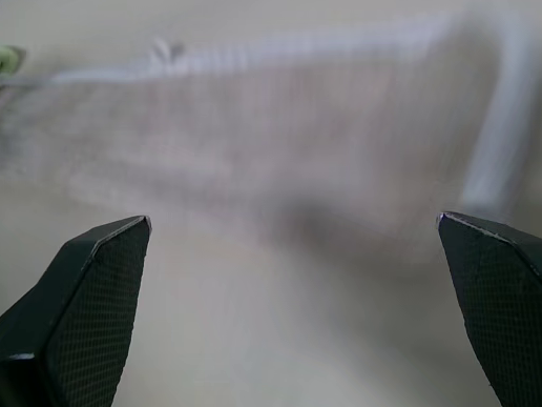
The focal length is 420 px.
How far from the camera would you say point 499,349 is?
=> 7.7 centimeters
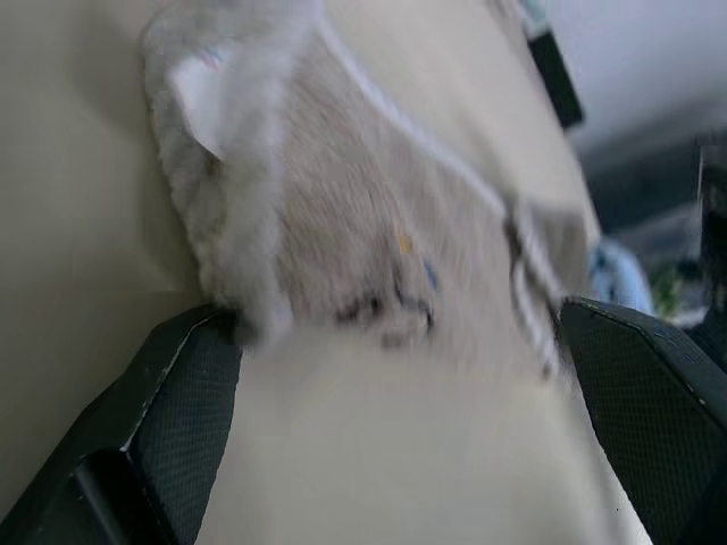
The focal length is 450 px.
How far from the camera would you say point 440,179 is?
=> 19.2 centimeters
